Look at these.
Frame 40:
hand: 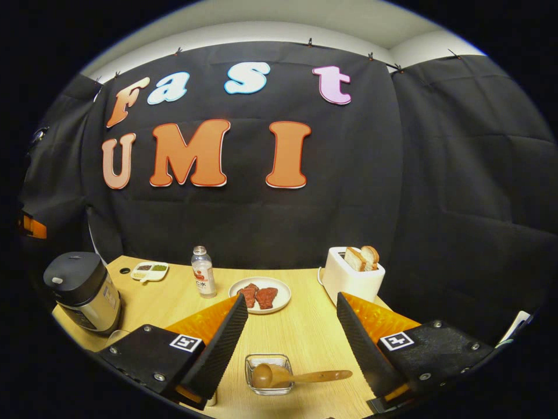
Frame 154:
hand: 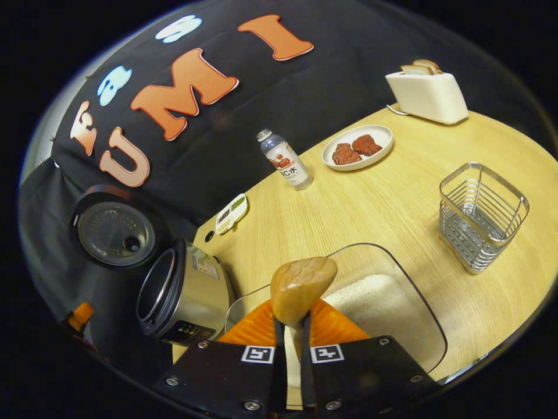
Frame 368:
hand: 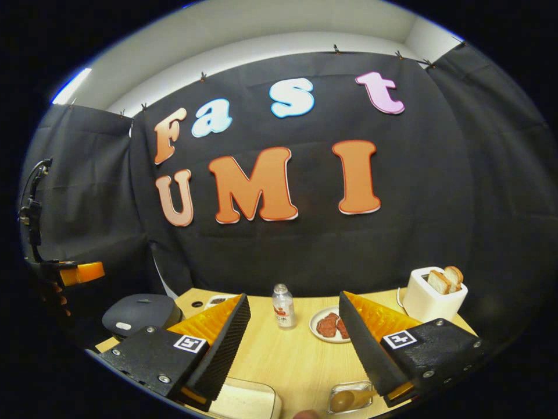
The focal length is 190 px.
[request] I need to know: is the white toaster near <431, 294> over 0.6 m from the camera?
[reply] No
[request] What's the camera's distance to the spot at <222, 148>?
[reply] 0.775 m
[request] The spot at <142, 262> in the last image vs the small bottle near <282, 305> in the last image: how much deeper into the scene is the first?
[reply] 0.420 m
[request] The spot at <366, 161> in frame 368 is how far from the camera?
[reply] 0.629 m
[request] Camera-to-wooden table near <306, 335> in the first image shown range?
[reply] 0.370 m
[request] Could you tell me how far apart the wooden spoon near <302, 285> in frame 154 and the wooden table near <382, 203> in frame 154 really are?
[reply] 0.291 m
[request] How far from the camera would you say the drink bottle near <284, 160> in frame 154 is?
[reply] 0.438 m
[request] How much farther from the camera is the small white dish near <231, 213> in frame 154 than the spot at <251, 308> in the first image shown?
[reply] 0.207 m
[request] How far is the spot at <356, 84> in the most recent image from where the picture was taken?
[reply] 0.591 m
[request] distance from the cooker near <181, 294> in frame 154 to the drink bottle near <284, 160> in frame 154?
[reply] 0.384 m
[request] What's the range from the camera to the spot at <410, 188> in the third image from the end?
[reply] 0.710 m
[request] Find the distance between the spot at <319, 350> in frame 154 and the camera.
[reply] 0.060 m
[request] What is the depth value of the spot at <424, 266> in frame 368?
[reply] 0.593 m
